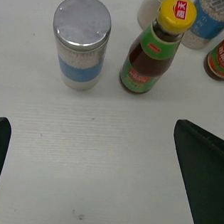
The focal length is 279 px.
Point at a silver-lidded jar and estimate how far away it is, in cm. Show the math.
Pixel: (82, 42)
Endpoints: (57, 46), (109, 38)
Size in the image = sqrt((109 - 57)^2 + (46 - 38)^2) = 53 px
Real size ≈ 5.3 cm
Depth = focal length * real size / size in the image = 279 * 5.3 / 53 = 27.9 cm
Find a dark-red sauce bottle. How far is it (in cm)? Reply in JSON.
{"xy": [156, 45], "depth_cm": 26.9}
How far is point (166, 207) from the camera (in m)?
0.37
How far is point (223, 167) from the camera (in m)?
0.09
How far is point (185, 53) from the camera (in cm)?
43.5
